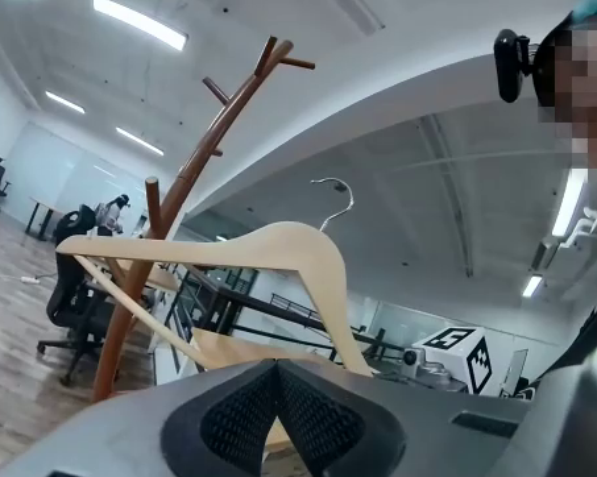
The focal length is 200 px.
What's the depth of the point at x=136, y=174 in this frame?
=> 166.2 inches
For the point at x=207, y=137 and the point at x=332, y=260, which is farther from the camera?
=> The point at x=207, y=137
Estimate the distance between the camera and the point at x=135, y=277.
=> 9.4 inches
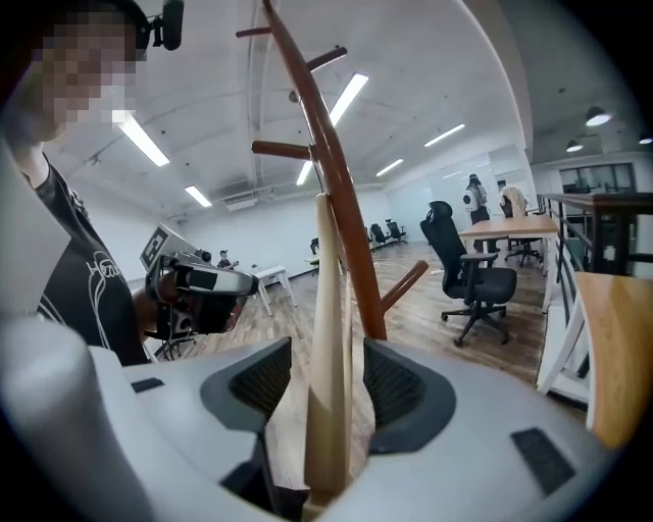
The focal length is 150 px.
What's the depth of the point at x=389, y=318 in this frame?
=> 63.4 inches
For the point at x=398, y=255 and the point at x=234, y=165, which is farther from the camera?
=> The point at x=398, y=255
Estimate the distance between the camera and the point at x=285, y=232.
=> 194.3 inches
